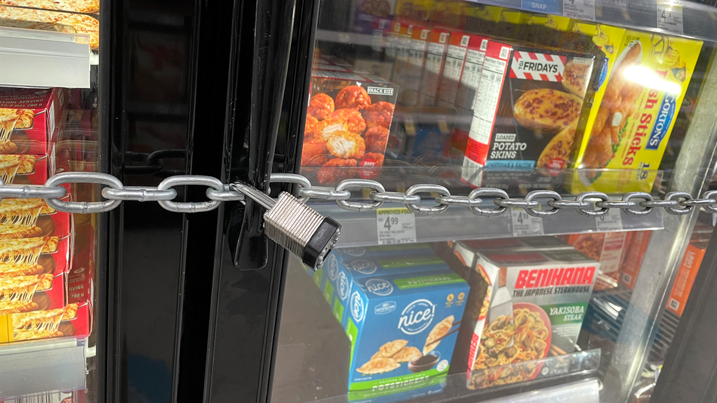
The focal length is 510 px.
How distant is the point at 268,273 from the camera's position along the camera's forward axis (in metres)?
0.75

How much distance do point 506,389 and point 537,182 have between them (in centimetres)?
61

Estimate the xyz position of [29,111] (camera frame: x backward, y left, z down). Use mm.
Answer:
(-636, 413, -113)

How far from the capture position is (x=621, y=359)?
154cm

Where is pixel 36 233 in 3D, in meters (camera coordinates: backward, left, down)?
(-0.71, 0.45, 0.04)

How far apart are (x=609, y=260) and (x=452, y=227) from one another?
754 millimetres

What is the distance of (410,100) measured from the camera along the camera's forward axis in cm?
114

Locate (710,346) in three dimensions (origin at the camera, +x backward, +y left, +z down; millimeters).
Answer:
(-1321, -919, 379)

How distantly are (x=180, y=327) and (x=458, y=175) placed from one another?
685 mm

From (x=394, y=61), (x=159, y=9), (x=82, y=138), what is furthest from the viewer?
(x=394, y=61)

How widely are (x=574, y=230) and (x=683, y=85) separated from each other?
0.51 m

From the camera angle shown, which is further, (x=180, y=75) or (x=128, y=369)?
(x=128, y=369)

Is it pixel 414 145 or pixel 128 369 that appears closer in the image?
pixel 128 369

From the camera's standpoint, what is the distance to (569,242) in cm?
151

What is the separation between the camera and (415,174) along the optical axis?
110cm

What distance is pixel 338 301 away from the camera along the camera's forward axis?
122 cm

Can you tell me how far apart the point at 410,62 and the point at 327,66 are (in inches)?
8.3

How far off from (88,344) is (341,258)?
0.56 m

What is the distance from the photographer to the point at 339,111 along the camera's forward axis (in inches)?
40.2

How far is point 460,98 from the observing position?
117cm

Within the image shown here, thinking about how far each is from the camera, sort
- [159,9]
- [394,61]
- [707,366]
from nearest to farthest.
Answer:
[159,9] → [394,61] → [707,366]

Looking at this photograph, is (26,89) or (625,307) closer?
(26,89)

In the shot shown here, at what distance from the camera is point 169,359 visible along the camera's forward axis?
755mm
